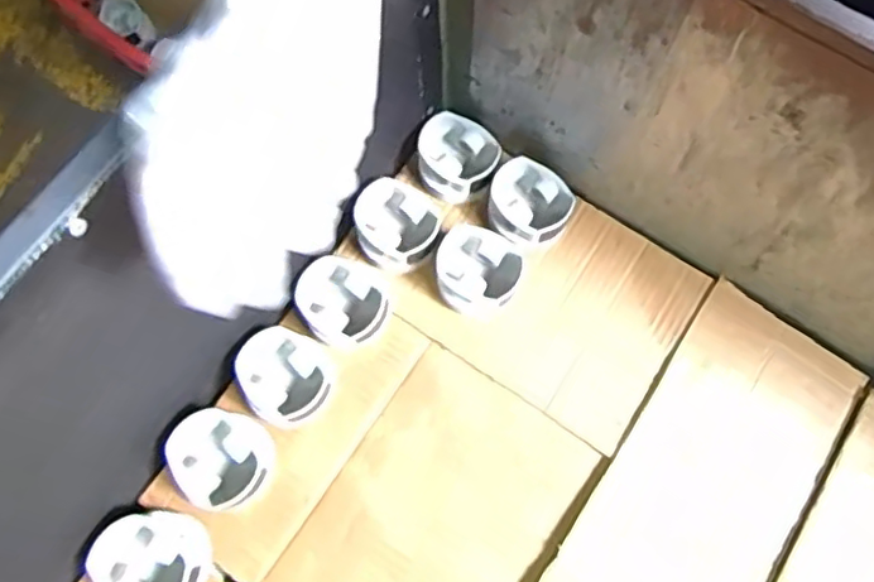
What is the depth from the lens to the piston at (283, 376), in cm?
64.0
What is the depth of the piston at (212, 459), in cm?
61.4
